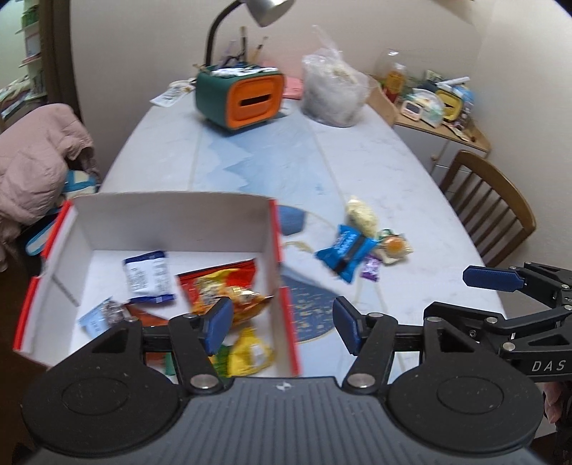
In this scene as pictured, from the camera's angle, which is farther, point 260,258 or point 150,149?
point 150,149

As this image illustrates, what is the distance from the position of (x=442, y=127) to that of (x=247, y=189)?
0.922m

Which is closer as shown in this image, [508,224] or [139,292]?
[139,292]

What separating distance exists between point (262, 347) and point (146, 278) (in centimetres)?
17.5

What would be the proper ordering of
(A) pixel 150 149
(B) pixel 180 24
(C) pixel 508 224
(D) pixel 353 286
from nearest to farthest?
(D) pixel 353 286, (A) pixel 150 149, (B) pixel 180 24, (C) pixel 508 224

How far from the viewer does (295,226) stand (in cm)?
44.5

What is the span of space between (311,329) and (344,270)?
0.104 meters

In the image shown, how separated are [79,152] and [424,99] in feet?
4.422

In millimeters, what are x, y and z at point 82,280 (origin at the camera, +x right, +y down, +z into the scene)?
(-286, 59, 298)

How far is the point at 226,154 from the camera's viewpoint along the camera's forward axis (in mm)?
549

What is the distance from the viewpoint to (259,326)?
0.319 meters

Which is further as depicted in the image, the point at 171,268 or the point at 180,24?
the point at 180,24

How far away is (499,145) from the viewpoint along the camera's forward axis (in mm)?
881

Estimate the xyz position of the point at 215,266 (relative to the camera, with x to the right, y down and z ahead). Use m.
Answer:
(-0.096, 0.039, 0.368)

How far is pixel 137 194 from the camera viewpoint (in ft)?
0.950

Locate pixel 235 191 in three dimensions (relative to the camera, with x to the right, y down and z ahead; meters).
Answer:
(-0.086, -0.086, 0.478)

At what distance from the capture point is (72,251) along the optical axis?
272mm

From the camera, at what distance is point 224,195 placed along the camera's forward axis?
31.1cm

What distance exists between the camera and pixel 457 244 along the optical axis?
0.490m

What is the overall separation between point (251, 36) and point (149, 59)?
0.412 m

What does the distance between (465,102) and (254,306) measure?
1.277 m

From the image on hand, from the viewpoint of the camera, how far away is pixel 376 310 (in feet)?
1.199

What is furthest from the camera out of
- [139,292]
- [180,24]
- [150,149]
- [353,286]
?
[180,24]
